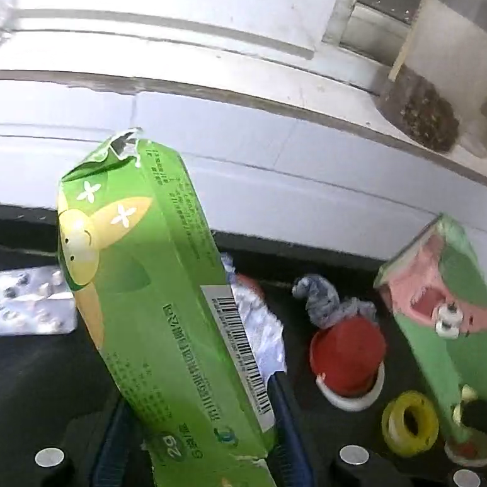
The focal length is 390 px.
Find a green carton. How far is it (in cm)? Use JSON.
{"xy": [171, 332], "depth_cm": 9.8}
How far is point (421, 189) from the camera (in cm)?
28.7
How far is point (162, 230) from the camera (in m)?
0.10
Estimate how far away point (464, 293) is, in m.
0.16
